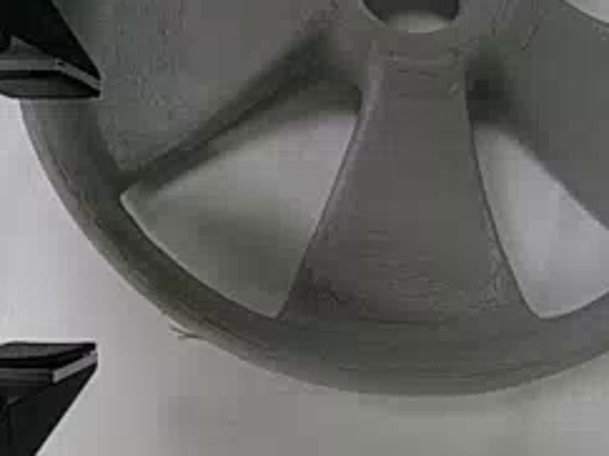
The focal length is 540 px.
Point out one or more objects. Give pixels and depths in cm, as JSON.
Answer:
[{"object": "wheel", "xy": [412, 229], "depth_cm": 19.9}]

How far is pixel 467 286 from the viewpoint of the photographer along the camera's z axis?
0.20 m

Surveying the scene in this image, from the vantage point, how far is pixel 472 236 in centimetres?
19.9

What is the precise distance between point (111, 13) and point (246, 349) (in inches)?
5.54

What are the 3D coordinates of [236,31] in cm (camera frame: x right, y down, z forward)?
(-2.5, -7.4, 20.4)

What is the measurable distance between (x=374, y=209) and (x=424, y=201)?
0.061 feet

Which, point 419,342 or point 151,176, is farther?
point 151,176

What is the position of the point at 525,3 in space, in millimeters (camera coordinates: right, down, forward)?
(82, -84, 196)

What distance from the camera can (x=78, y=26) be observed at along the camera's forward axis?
0.685 feet

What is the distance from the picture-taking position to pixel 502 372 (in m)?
0.17

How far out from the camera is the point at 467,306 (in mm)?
198

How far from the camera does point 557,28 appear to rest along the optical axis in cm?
20.0

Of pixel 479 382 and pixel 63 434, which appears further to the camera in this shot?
pixel 63 434

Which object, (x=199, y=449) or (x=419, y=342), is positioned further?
(x=199, y=449)

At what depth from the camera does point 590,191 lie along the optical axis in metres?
0.21

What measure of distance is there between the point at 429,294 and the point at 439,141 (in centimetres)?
5.6

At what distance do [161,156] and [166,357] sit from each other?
3.14 inches

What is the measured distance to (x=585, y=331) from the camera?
0.583ft
